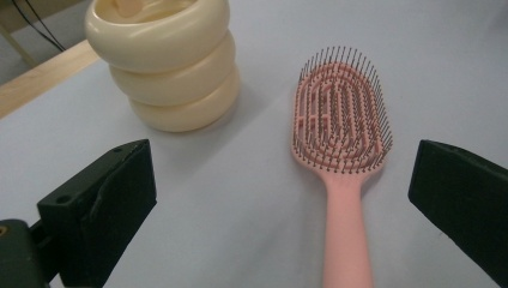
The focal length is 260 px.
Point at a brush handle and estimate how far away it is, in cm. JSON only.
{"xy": [348, 273], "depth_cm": 13.6}
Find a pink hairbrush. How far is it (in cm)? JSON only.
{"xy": [343, 142], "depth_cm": 19.3}
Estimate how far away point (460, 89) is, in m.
0.235
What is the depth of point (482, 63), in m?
0.252
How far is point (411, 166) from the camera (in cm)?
19.6
